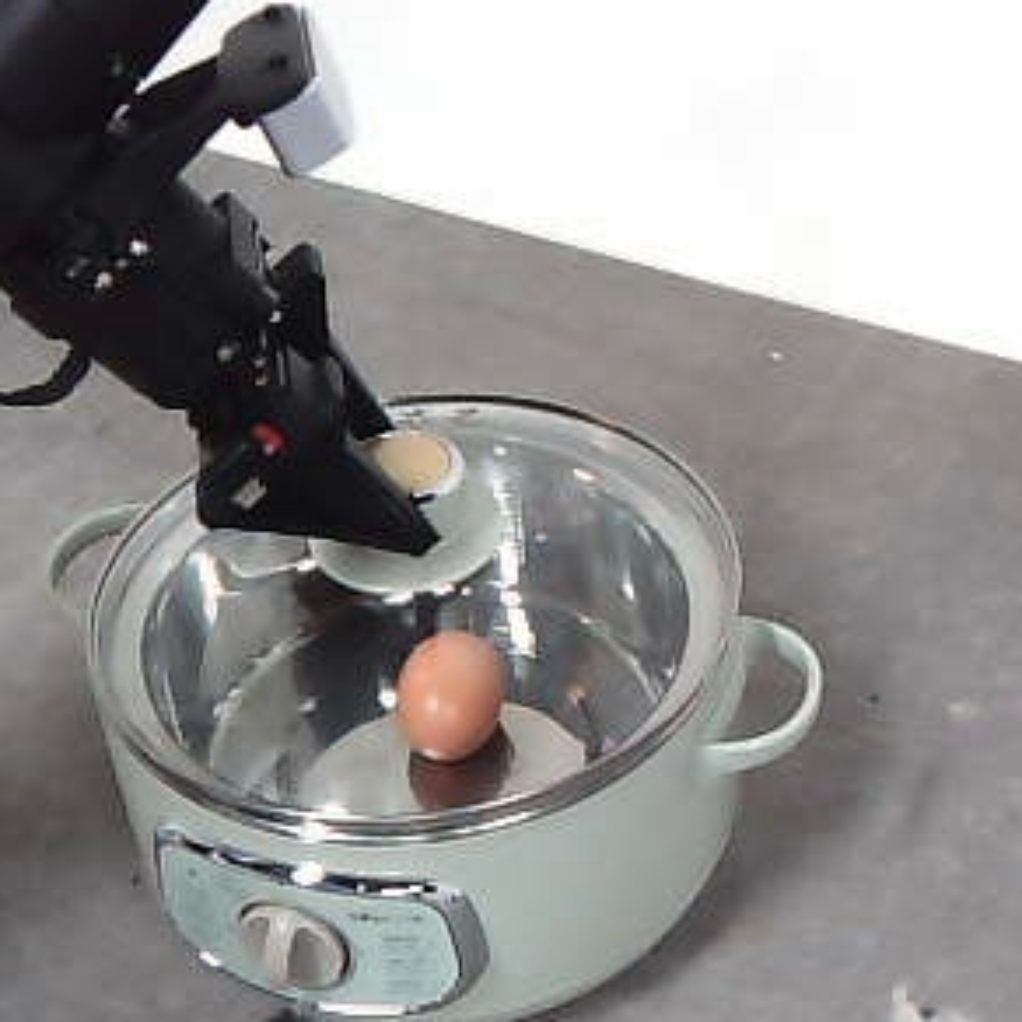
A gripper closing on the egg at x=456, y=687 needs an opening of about 1.7 in.
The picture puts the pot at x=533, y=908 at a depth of 21.3 in.
